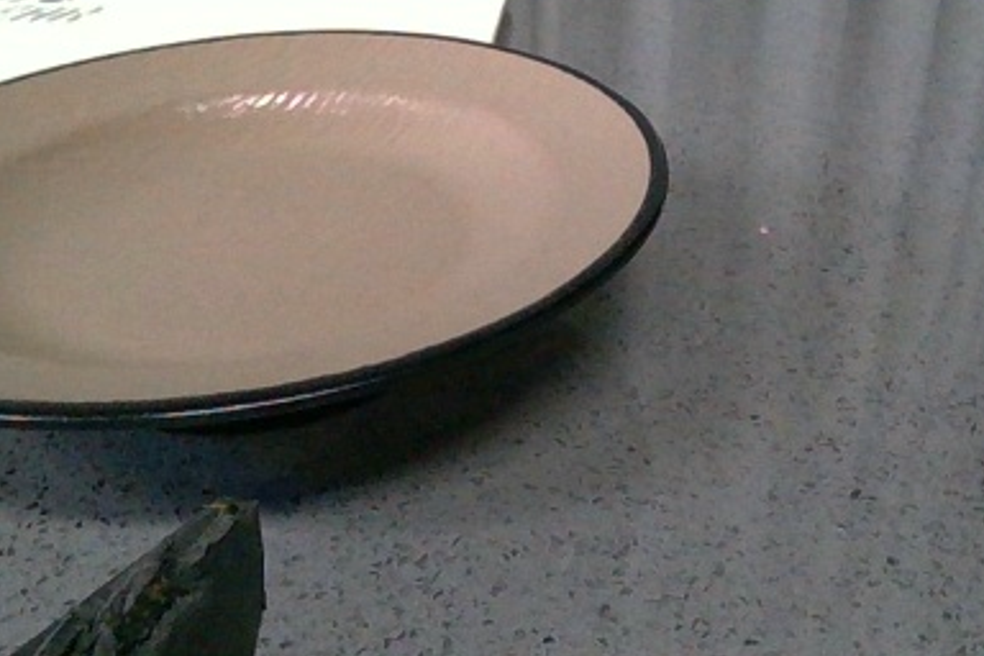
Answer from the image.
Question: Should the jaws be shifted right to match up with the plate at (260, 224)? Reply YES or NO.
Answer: NO

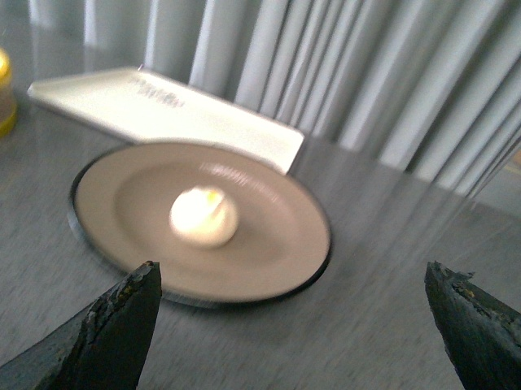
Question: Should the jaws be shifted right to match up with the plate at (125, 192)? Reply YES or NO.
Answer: NO

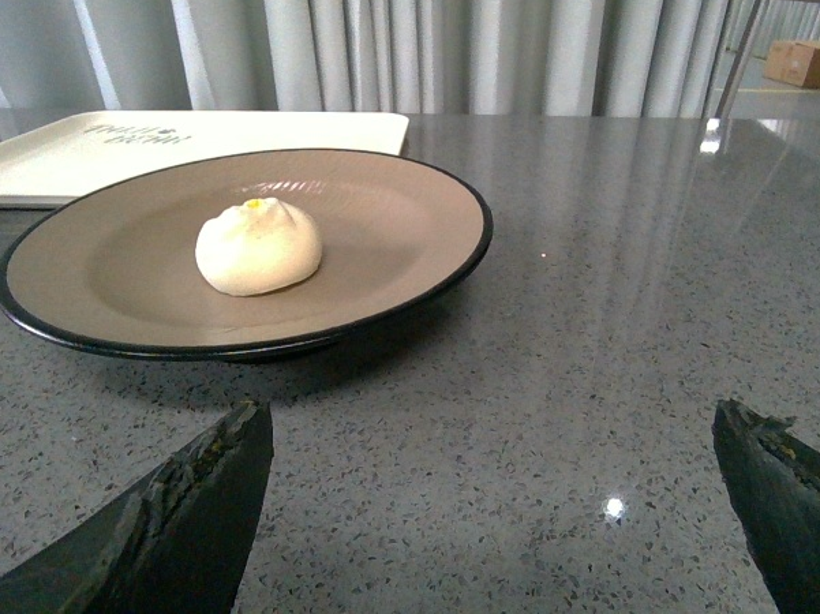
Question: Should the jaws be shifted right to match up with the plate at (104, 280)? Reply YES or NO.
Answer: NO

